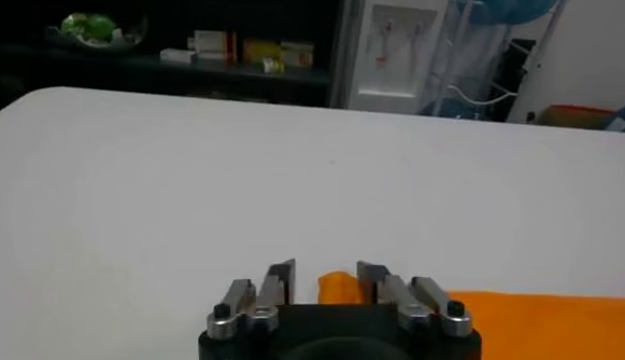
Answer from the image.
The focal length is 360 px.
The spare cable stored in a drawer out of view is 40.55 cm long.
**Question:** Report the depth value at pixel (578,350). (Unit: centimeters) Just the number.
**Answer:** 20.0

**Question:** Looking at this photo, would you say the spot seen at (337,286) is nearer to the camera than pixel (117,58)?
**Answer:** yes

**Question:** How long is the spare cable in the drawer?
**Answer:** 40.55 cm

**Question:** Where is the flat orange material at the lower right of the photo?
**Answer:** It is lying on the white table, to the right of the gripper.

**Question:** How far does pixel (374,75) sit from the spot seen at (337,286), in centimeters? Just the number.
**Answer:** 127.4

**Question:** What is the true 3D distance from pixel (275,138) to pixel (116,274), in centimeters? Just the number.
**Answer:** 20.1

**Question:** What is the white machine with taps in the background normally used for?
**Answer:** It looks like a water dispenser, which is normally used for pouring drinking water.

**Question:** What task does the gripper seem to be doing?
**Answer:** Picking up orange cloth-like material

